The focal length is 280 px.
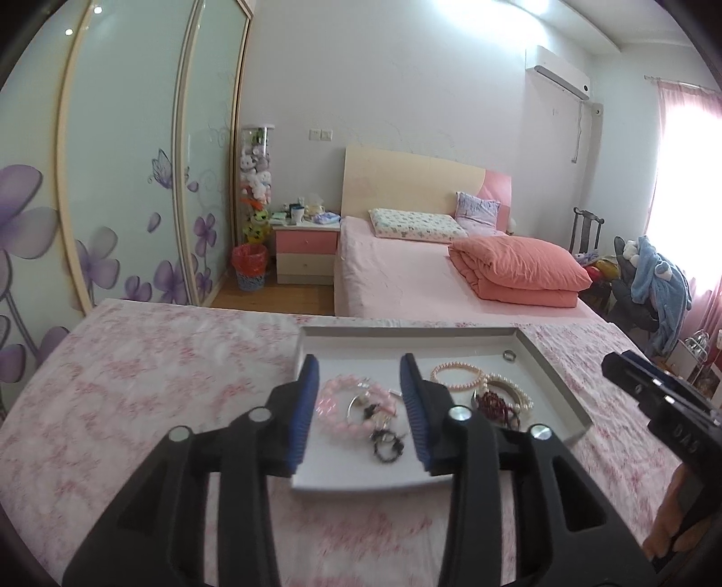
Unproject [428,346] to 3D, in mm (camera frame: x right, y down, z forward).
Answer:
(93, 71, 366)

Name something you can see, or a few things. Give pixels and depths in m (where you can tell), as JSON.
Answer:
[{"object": "white tray", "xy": [555, 384], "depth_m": 0.287}, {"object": "pale pink chunky bracelet", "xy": [357, 407]}]

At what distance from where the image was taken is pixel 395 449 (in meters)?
0.230

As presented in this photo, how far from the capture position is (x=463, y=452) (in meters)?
0.064

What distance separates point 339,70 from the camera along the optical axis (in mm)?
1613

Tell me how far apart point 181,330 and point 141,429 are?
17.8 cm

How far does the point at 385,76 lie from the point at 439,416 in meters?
2.360

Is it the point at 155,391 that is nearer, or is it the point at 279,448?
the point at 279,448

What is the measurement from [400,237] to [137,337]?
1.639m

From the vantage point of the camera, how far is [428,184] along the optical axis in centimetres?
205.4

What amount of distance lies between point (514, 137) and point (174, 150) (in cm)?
261.6

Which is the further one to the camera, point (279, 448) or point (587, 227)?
point (587, 227)

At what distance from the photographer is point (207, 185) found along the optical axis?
1.491m

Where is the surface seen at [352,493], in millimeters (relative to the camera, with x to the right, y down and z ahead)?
(-5, 149, 169)

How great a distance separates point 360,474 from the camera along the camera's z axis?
207mm

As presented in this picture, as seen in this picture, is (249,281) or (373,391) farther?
(249,281)

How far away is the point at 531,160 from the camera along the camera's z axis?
205.1cm

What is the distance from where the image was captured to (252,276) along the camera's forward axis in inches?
72.72
